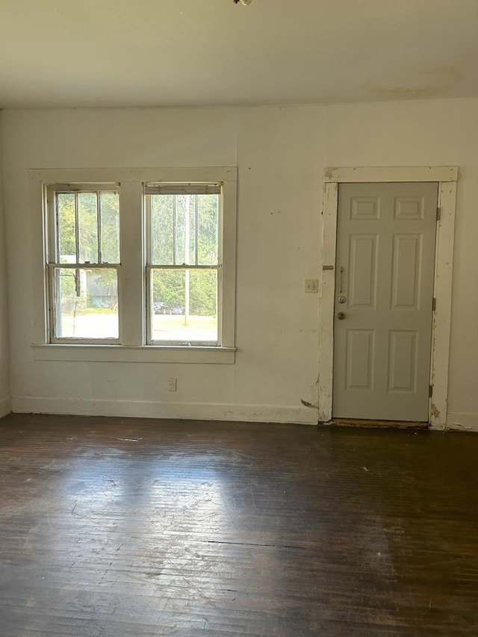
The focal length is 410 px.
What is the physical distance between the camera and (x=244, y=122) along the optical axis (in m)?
3.44

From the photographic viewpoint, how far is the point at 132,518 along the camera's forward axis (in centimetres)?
217

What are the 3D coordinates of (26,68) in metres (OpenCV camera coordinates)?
(-1.45, -1.71, 2.80)

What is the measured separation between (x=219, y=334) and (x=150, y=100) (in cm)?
202

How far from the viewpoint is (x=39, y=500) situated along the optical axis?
7.66 feet

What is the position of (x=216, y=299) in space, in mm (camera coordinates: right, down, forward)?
(-195, -165, 3635)

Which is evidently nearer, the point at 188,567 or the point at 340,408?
the point at 188,567

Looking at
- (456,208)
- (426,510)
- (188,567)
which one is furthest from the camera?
(456,208)

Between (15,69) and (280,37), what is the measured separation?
183 cm

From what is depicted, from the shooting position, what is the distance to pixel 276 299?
3543 millimetres

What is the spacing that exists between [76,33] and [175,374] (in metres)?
2.53

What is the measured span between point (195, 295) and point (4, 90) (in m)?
2.17

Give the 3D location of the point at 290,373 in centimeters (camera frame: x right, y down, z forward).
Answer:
(45, 48, 358)

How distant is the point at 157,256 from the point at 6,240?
4.49 ft

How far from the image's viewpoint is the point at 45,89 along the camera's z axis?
3150mm

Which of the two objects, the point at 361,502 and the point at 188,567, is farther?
the point at 361,502

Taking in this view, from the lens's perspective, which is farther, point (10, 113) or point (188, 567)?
point (10, 113)

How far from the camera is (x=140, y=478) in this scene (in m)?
2.60

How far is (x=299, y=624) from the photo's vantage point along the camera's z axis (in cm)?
152

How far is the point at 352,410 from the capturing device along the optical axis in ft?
11.6

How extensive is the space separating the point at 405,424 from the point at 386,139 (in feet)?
7.78

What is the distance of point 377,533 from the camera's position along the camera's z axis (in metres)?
2.07

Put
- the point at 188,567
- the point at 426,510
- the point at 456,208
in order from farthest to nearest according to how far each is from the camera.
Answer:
the point at 456,208, the point at 426,510, the point at 188,567
